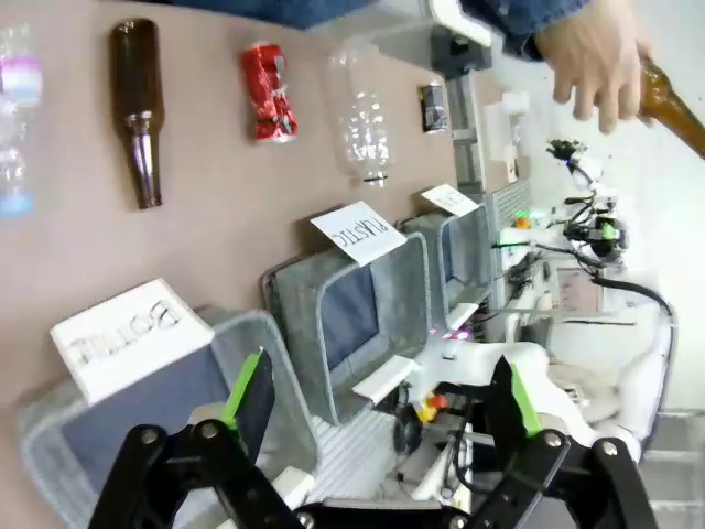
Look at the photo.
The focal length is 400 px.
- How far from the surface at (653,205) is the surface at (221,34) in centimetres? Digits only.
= 297.3
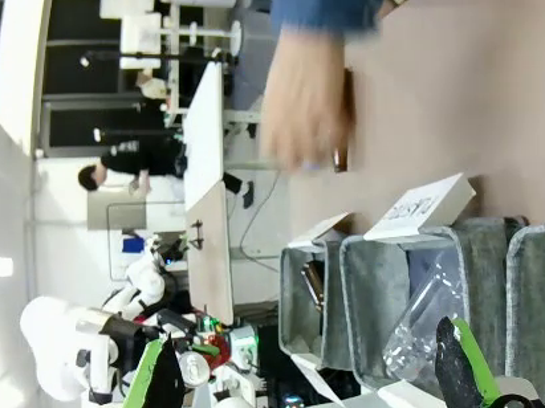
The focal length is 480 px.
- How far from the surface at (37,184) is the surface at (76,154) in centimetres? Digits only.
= 62.7
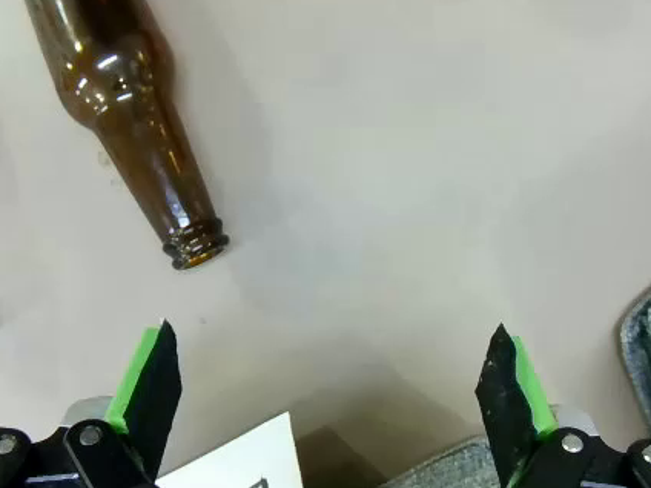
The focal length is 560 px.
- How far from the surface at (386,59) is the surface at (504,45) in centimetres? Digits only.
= 6.4
